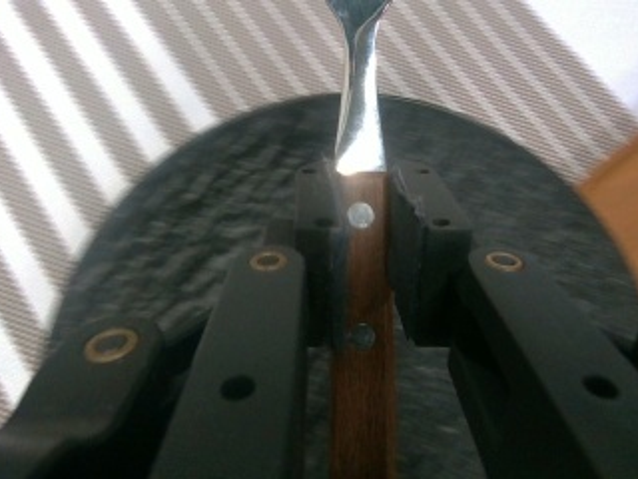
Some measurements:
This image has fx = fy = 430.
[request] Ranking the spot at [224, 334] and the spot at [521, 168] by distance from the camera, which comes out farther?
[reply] the spot at [521, 168]
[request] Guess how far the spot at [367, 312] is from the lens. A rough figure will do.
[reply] 4 in
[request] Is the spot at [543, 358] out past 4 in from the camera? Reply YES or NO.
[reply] NO
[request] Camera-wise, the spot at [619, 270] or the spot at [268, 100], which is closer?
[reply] the spot at [619, 270]
